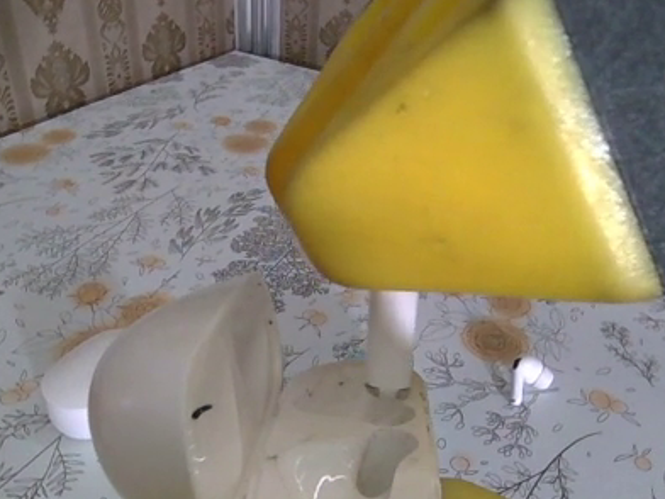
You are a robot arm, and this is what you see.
point-to-point distance the surface at (177, 231)–the loose earbud near (528, 375) (cm) = 25.3
range to the loose earbud near (528, 375) (cm) = 34.1
Euclidean distance the surface at (372, 381) to the surface at (36, 401) (cm) = 28.6
the surface at (372, 231) range from camera (cm) = 7.3
camera depth of the surface at (372, 381) (cm) = 8.4
depth at the surface at (107, 67) (cm) = 67.1
camera range to the surface at (36, 401) (cm) = 32.1
estimated depth of the surface at (401, 213) (cm) = 7.0
